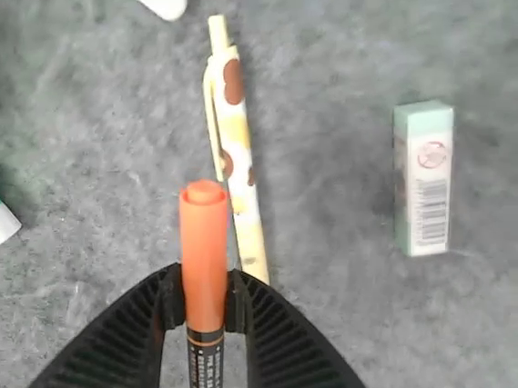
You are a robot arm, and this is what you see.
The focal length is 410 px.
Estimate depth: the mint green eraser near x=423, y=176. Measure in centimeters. 15.6 centimetres.
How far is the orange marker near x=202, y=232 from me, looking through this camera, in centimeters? 11.1 centimetres.
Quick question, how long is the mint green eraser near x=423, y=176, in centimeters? 6.2 centimetres.
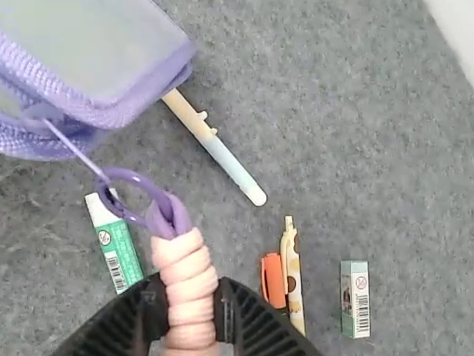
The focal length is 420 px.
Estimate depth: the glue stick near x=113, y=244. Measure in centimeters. 26.2 centimetres.
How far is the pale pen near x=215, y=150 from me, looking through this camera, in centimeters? 29.5 centimetres.
